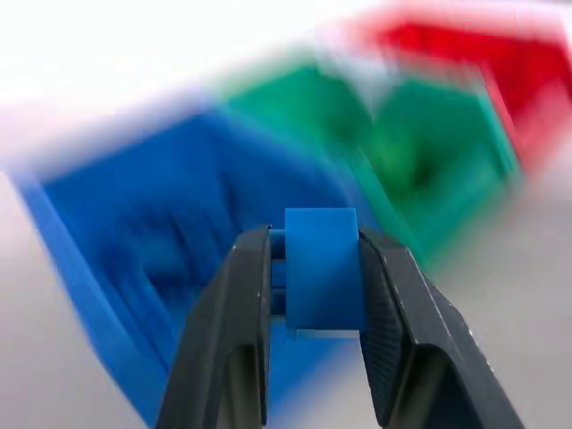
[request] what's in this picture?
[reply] A dark two-finger gripper with a small blue block between its fingers, over a pale surface with blurry blue, green and red bins behind it.
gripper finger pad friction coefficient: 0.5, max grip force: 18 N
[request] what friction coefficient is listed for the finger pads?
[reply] 0.5
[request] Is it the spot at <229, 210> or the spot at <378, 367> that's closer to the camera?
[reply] The spot at <378, 367>.
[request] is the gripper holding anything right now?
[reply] Yes, it's holding a small blue block between its two fingers.
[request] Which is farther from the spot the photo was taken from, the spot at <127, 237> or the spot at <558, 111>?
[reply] The spot at <558, 111>.
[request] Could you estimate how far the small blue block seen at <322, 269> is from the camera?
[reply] ~0.083 m.
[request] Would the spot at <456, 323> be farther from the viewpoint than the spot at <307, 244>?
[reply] No.
